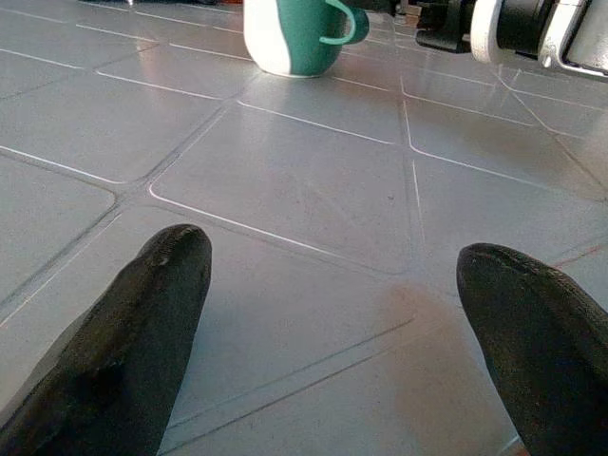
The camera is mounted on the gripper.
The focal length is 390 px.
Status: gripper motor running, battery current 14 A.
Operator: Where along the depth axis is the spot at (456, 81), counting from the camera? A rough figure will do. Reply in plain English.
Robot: Its depth is about 351 mm.
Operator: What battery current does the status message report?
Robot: The status message reports a battery current of 14 A.
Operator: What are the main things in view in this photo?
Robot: A mug, a tiled surface, two dark gripper fingers and some metallic and black equipment.
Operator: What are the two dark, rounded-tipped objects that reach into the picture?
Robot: They are the fingers of the gripper.
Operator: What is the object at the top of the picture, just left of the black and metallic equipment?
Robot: It is a mug.
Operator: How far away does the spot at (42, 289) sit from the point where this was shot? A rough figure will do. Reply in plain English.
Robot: About 106 mm.
